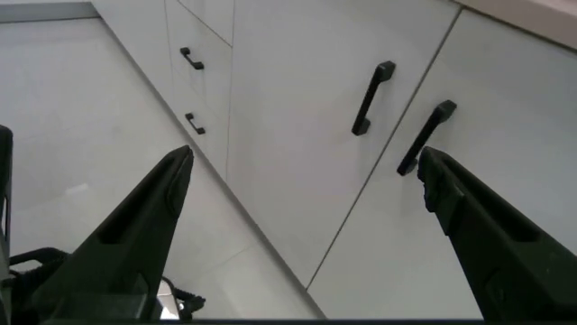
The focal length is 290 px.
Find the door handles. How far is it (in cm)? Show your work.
Location: (371, 96)
Edges: (355, 135), (388, 60)
Size in the image = sqrt((388 - 355)^2 + (135 - 60)^2) = 82 px
Real size ≈ 9.9 cm
Depth = focal length * real size / size in the image = 290 * 9.9 / 82 = 35.0 cm
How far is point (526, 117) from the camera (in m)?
0.24
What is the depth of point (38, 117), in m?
1.10
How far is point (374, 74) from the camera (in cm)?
32.6
